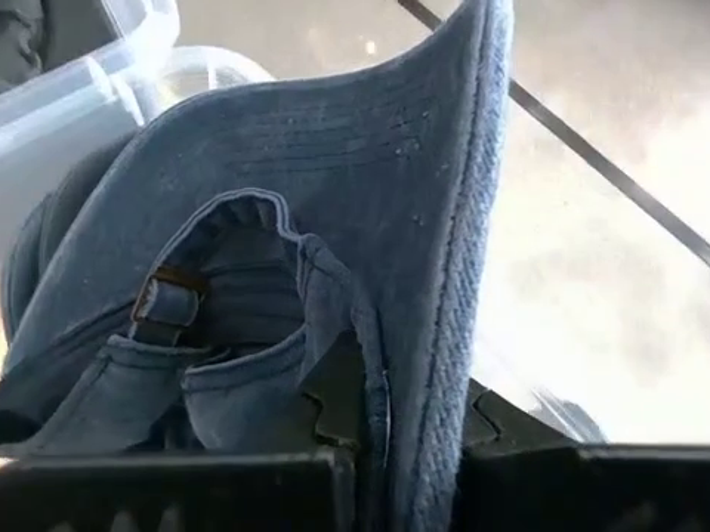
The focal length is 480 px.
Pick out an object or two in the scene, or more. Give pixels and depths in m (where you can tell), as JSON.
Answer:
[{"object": "darker blue cap", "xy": [299, 266]}, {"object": "brim", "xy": [423, 371], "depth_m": 0.067}]

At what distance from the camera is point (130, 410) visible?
135mm

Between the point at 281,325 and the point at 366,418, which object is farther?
the point at 281,325

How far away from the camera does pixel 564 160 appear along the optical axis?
1.61 metres

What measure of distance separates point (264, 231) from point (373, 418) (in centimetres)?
7.5

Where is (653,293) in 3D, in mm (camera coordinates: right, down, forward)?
(876, 81, 1449)

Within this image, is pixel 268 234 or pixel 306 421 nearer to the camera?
pixel 306 421

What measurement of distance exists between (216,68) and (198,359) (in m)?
0.13

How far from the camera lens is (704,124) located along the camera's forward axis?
181.9cm

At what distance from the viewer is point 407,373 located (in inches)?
2.81

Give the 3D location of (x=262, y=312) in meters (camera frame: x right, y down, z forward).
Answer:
(-0.026, 0.013, 0.135)

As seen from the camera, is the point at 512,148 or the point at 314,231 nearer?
the point at 314,231

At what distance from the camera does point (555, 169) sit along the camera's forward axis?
5.197 ft

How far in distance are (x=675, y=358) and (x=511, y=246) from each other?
54.1 centimetres

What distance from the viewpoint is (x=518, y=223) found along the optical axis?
1.46 m

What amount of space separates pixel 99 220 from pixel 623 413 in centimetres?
142.2

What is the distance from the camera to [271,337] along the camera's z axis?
0.440 ft

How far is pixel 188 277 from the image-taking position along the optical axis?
137mm
